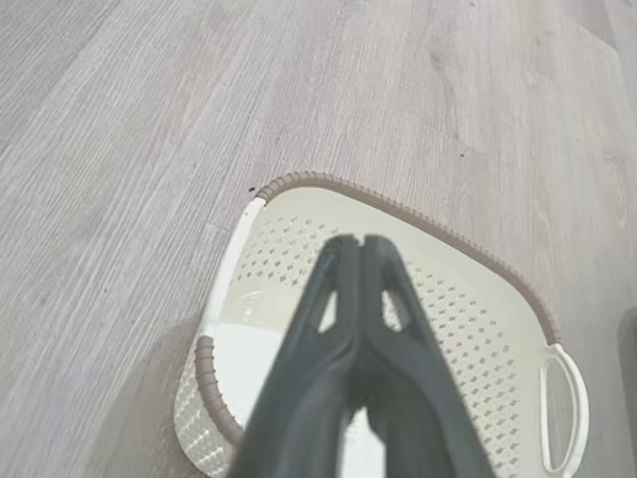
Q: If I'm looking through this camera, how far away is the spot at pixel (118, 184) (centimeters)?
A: Looks like 59.3 centimeters.
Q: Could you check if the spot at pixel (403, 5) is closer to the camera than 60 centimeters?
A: No.
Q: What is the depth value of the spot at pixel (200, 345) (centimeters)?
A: 39.6 centimeters.
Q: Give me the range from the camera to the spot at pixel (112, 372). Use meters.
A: Around 0.510 meters.
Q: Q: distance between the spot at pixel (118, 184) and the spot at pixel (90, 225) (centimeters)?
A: Looks like 5.3 centimeters.
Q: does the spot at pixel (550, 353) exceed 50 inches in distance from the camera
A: No.
